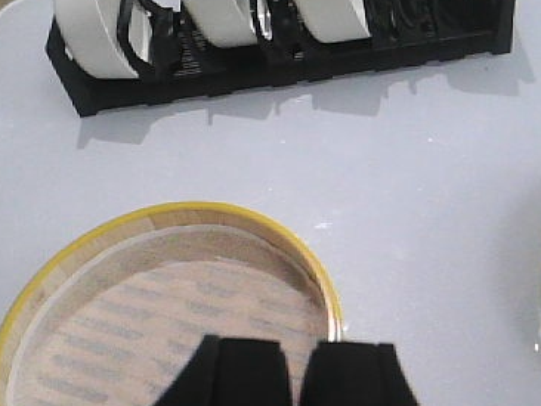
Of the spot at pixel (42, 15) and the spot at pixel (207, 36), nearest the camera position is the spot at pixel (207, 36).
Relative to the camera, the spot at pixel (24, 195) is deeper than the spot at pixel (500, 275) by 0.14 m.
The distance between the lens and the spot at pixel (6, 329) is 0.47 m.
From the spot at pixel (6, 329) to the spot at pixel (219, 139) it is 0.25 m.
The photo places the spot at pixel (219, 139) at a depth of 0.64 m.
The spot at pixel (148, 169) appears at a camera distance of 0.64 m.
